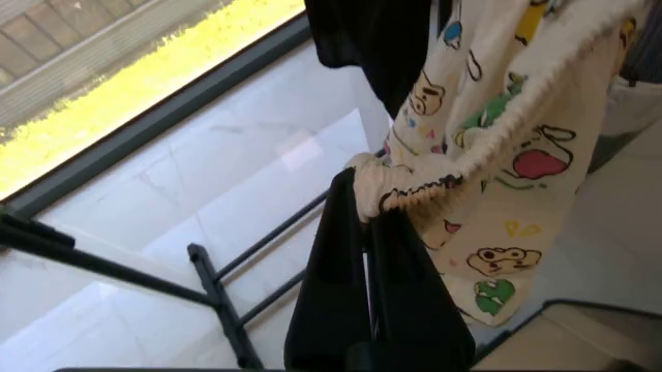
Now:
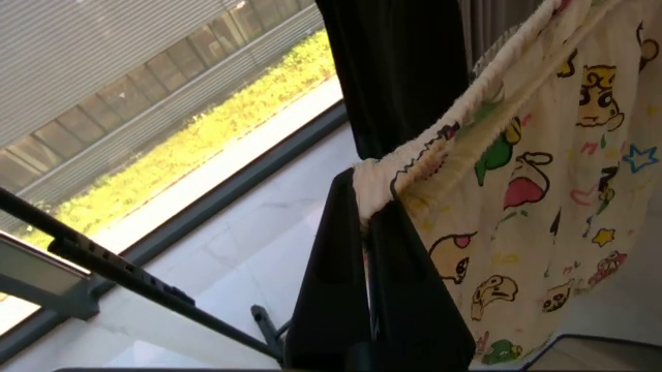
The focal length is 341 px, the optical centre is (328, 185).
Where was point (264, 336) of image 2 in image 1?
[201, 280]
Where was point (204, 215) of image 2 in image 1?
[142, 137]
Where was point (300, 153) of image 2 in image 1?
[263, 67]
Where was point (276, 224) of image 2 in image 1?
[227, 151]
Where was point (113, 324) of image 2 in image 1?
[30, 260]
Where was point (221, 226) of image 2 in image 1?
[163, 151]
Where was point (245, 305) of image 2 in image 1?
[183, 244]
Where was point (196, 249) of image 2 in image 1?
[131, 177]
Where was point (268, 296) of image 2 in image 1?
[210, 235]
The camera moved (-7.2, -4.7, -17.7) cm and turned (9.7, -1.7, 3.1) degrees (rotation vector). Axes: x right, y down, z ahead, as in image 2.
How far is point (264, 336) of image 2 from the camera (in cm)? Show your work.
In image 1: (201, 280)
Lens distortion: small
Corrected for the turn = (201, 280) rotated by (-9.7, 1.7, -3.1) degrees = (212, 352)
Parallax in x = 212 - 264 = -52 px
Pixels from centre = 212 - 328 = -116 px
Depth = (focal length * move right - pixels from centre * move ahead) / parallax = (341 * (-7.2) - (-116) * (-17.7)) / (-52) = (-2455.2 - 2053.2) / (-52) = -4508.4 / (-52) = 86.7 cm
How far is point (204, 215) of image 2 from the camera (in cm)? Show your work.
In image 1: (142, 137)
Lens distortion: small
Corrected for the turn = (142, 137) rotated by (-9.7, 1.7, -3.1) degrees = (155, 205)
Parallax in x = 155 - 204 = -49 px
Pixels from centre = 155 - 328 = -173 px
Depth = (focal length * move right - pixels from centre * move ahead) / parallax = (341 * (-7.2) - (-173) * (-17.7)) / (-49) = (-2455.2 - 3062.1) / (-49) = -5517.3 / (-49) = 112.6 cm
